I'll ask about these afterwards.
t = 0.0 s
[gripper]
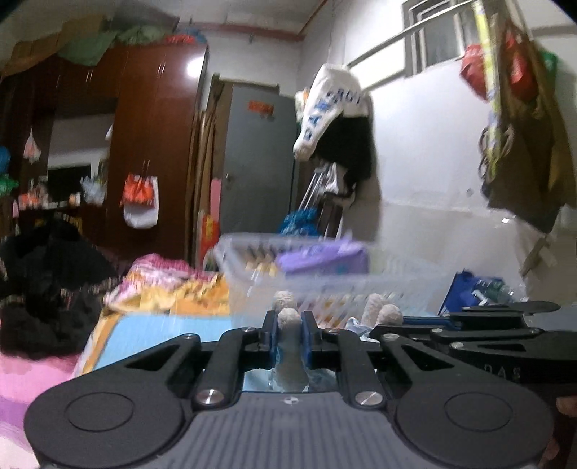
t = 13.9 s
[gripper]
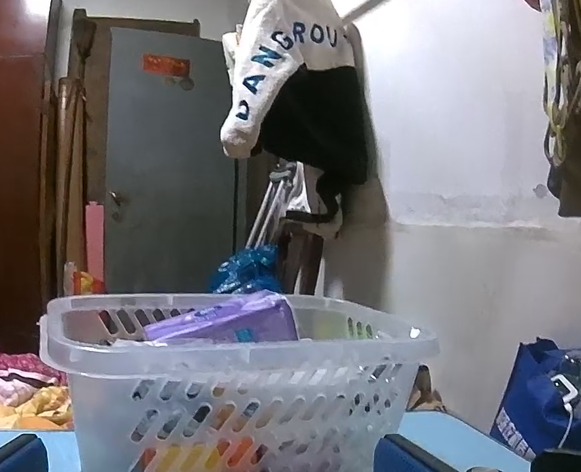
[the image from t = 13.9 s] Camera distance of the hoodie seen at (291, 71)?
By my estimate, the hoodie seen at (291, 71) is 4.5 ft from the camera.
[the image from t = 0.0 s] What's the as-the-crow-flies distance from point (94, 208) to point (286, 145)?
The straight-line distance between point (94, 208) and point (286, 145) is 6.7 ft.
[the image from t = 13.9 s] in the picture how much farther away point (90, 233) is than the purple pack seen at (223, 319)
Seen from the camera, point (90, 233) lies further off than the purple pack seen at (223, 319) by about 7.4 ft.
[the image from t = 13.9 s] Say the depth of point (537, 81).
Measured from the camera, point (537, 81) is 3.1 ft away.
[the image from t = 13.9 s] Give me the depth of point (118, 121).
The distance from the camera to point (118, 121) is 8.7 ft.
